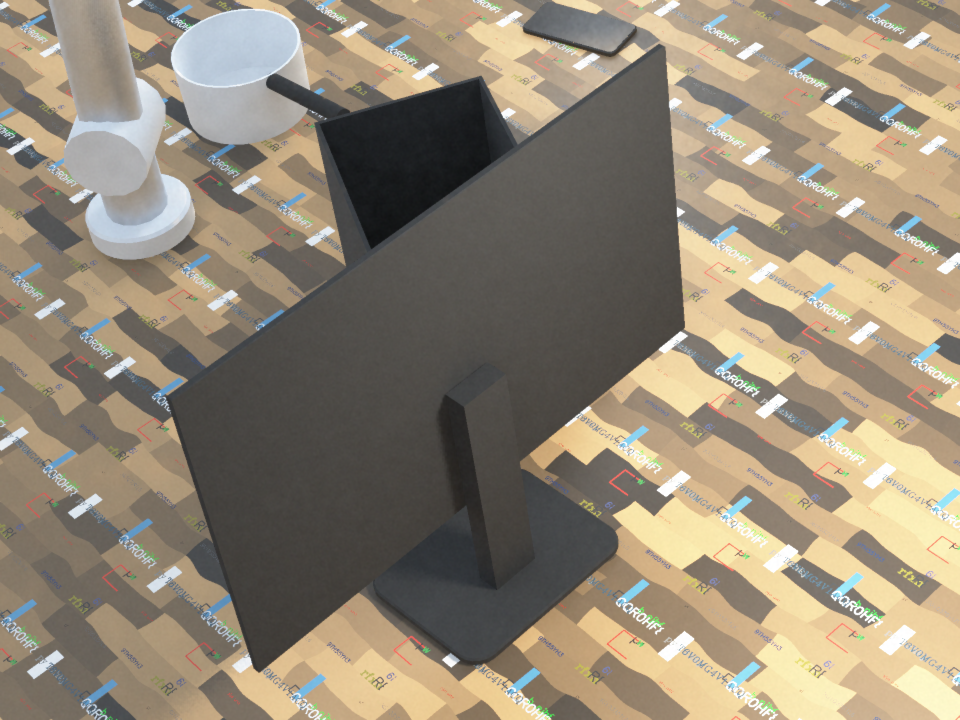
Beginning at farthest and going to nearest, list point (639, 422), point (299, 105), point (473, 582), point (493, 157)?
point (299, 105)
point (493, 157)
point (639, 422)
point (473, 582)

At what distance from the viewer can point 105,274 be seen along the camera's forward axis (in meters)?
2.55

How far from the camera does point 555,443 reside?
226.1 centimetres

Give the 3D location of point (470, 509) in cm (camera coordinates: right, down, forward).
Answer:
(-0.9, 14.7, 204.7)

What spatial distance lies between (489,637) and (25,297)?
0.81 m

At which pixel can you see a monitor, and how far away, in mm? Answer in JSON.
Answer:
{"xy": [446, 391], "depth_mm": 1940}

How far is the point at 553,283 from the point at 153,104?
738mm

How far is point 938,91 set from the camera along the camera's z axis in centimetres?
261.2

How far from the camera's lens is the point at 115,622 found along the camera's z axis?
2.16 meters

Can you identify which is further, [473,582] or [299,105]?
[299,105]

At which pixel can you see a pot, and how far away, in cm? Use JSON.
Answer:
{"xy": [241, 60], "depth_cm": 280.9}

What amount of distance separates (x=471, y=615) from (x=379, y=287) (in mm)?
441

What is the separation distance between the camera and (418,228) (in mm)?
1801

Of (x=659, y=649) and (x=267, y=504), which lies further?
(x=659, y=649)

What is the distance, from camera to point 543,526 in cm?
216.6

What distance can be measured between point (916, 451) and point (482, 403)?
524mm

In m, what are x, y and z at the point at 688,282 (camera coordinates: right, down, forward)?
(0.243, -0.090, 2.418)

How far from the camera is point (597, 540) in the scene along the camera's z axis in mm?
2144

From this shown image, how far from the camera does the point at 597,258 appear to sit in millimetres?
2016
